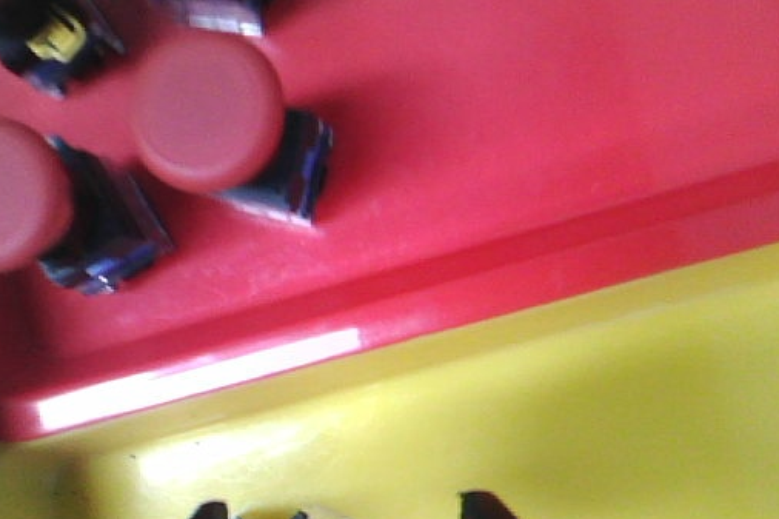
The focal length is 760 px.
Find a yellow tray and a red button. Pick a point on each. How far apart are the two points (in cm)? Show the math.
Yellow tray: pixel (650, 418), depth ≈ 24.0 cm
Red button: pixel (210, 97), depth ≈ 18.0 cm
Gap in the image plane ≈ 15.2 cm
Depth gap = 24.0 - 18.0 = 6.0 cm
Straight-line distance = √(gap in the image plane² + depth gap²) = √(15.2² + 6.0²) = 16.3 cm
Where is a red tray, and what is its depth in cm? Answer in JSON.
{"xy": [538, 151], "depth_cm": 24.1}
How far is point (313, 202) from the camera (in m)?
0.235
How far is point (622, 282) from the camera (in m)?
0.211
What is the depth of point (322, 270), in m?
0.252
